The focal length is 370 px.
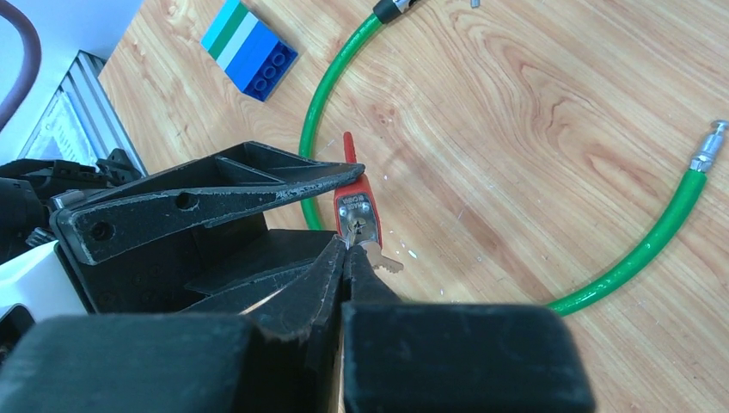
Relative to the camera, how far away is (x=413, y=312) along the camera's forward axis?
0.03 meters

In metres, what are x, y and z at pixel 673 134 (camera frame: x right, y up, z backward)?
(0.202, 0.045, -0.236)

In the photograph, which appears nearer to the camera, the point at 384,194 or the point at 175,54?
the point at 384,194

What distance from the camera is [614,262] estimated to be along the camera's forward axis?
0.24 m

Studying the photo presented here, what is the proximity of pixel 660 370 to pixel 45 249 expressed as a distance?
1.113 ft

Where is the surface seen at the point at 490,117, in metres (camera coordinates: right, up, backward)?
(0.102, 0.068, -0.289)

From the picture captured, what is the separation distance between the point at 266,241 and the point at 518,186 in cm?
18.7

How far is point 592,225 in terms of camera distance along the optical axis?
252 millimetres

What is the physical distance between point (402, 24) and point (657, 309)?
291 mm

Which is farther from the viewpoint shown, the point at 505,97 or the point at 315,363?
the point at 505,97

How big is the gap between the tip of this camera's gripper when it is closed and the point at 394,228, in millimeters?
173

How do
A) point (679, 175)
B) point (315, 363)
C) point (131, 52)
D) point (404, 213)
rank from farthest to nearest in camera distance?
point (131, 52) → point (404, 213) → point (679, 175) → point (315, 363)

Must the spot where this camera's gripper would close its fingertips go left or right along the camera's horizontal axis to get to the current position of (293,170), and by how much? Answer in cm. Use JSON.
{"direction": "left", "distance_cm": 3.0}

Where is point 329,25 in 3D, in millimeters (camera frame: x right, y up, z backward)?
(-31, 178, -366)

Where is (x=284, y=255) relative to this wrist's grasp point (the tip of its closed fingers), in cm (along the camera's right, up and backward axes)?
(-3.4, -0.9, -4.6)

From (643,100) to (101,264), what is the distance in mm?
326

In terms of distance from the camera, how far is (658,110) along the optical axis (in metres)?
0.24

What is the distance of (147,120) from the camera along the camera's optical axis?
49.2cm

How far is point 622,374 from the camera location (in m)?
0.24

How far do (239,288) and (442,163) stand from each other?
192 mm

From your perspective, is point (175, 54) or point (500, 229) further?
point (175, 54)

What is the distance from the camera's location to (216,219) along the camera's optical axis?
0.539 feet

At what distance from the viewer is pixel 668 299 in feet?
0.76

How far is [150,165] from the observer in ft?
1.58

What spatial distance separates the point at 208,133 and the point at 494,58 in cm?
32.2

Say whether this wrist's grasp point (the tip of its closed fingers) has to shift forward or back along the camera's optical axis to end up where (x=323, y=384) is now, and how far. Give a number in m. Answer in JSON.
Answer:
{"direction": "back", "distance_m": 0.077}

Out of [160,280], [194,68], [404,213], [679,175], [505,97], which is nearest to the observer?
[160,280]
